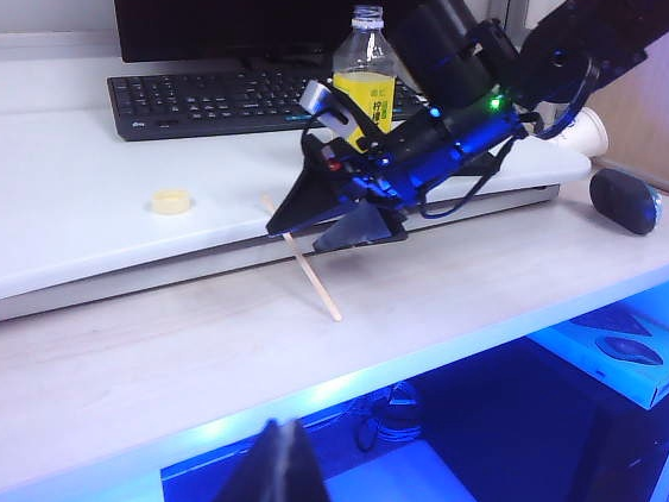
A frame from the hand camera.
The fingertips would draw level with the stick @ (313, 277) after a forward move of 33.5 cm.
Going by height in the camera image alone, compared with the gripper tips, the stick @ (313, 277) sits higher.
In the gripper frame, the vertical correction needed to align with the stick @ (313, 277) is 20.2 cm down.
